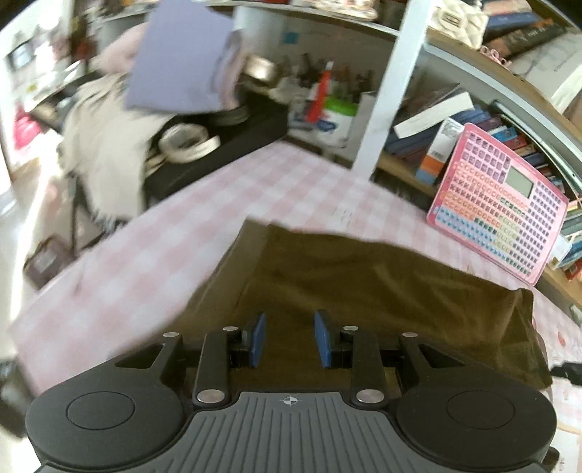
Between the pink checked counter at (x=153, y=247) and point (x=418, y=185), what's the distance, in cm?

48.6

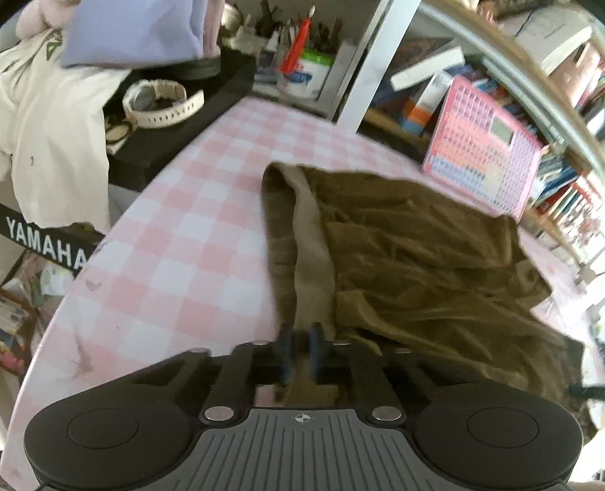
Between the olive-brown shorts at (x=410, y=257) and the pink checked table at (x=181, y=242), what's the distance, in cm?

21.2

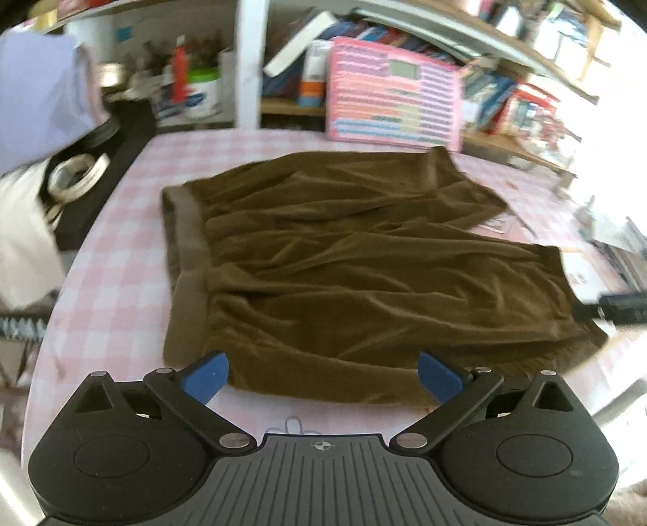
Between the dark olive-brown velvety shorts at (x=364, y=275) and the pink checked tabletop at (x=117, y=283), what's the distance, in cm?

25.8

